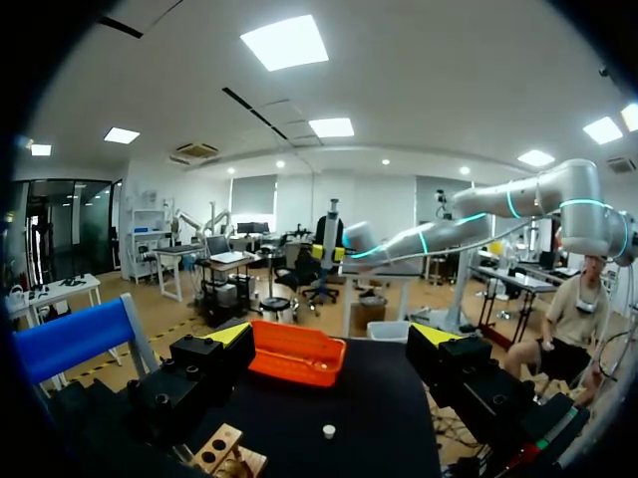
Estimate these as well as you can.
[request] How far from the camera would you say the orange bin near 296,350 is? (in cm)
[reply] Approximately 57.6 cm.
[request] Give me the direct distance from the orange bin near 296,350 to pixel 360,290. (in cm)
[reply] roughly 311.7 cm
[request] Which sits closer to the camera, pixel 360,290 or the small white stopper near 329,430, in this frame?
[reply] The small white stopper near 329,430 sits closer.
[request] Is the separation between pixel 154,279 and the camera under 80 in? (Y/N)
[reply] N.
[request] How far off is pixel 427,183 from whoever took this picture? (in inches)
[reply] 187.9 in or so.
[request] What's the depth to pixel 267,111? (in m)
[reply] Pixel 267,111 sits about 2.232 m away.
